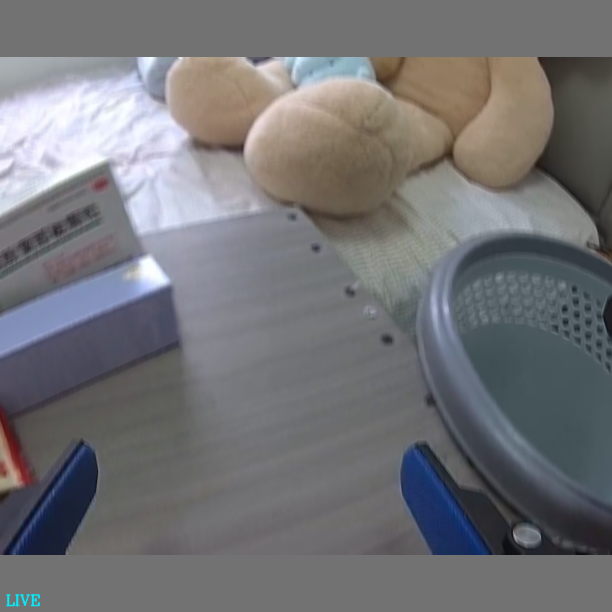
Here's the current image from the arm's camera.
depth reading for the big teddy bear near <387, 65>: 74.5 cm.
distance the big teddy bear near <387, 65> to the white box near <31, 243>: 79.0 cm.
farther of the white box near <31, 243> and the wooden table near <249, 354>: The wooden table.
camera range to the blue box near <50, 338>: 17.1 cm.
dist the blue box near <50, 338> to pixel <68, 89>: 129.2 cm.
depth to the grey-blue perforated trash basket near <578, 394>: 35.7 cm.
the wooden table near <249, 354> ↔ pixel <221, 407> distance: 3.8 cm.
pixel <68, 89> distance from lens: 105.4 cm.
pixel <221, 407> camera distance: 20.4 cm.
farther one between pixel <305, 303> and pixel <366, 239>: Pixel <366, 239>.
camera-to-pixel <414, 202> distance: 62.1 cm.
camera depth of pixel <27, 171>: 60.4 cm.
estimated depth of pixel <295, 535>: 16.0 cm.
